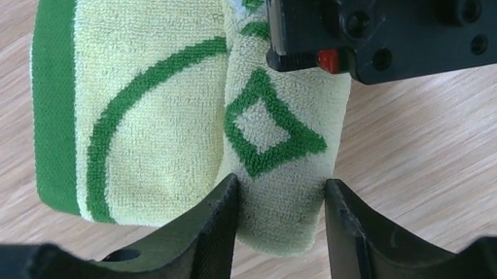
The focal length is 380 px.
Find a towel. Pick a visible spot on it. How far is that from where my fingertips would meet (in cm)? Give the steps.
Where the fingertips would meet: at (284, 186), depth ~ 14.9 cm
Towel: at (159, 100), depth ~ 16.2 cm
Forward = object depth - fingertip depth = 16.2 - 14.9 = 1.3 cm
Right of the fingertips ~ -5.3 cm
Down from the fingertips ~ -3.5 cm
Total distance = sqrt(forward**2 + right**2 + down**2) = sqrt(1.3**2 + (-5.3)**2 + (-3.5)**2) = 6.5 cm
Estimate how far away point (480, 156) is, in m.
0.176
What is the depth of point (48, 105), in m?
0.157
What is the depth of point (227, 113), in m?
0.153
